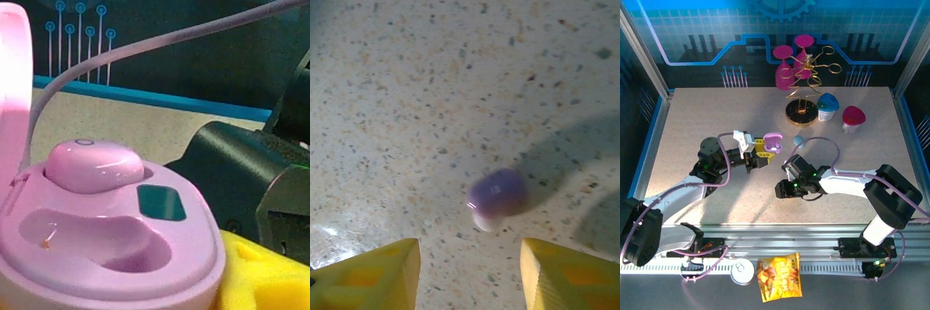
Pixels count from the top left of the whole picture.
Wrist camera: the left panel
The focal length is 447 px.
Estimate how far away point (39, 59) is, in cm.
81.7
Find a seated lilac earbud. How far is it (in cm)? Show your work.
Position in the image: (93, 165)
Endpoints: (43, 166), (143, 166)
Size in pixels = 143 - 43 = 100 px
Physical size ≈ 2.0 cm
Distance = focal length × physical size / size in pixels = 447 × 2.0 / 100 = 8.9 cm
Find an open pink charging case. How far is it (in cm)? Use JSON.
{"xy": [98, 270], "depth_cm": 6.0}
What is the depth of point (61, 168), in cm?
8.8
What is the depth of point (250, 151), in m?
0.15
